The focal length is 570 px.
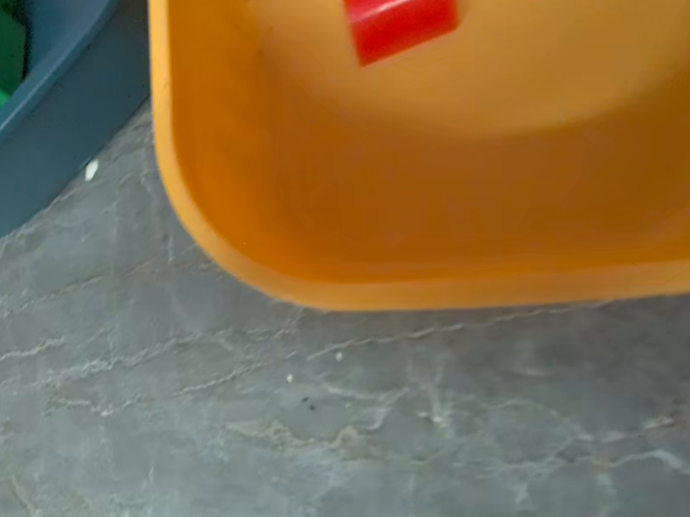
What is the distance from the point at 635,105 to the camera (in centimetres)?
19.7

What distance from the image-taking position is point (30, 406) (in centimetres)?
20.6

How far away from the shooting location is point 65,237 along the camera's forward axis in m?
0.215

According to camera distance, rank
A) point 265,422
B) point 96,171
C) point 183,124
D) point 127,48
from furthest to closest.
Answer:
point 96,171
point 265,422
point 127,48
point 183,124

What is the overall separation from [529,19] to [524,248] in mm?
69

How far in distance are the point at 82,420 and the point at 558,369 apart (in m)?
0.163

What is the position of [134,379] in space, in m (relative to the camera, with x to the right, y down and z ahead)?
(-0.079, 0.043, 0.204)

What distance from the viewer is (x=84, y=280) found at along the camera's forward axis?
0.211 m

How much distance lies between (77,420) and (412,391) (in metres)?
0.123

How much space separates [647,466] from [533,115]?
0.327 ft

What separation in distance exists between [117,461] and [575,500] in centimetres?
14.7

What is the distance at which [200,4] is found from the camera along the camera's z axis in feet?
0.561

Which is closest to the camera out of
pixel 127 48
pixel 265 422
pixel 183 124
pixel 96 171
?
pixel 183 124

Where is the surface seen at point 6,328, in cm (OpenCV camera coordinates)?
(-14.0, 2.7, 21.2)

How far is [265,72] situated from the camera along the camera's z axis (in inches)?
8.20

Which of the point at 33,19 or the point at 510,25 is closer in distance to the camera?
the point at 510,25

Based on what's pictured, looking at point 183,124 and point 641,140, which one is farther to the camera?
point 641,140

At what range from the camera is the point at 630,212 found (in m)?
0.192

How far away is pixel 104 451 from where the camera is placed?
0.659ft

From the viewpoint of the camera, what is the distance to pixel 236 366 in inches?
7.92

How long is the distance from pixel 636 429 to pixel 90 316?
0.180 m

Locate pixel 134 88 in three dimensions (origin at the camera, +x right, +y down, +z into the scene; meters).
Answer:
(-0.078, -0.059, 0.200)

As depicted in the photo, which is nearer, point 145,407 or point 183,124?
point 183,124
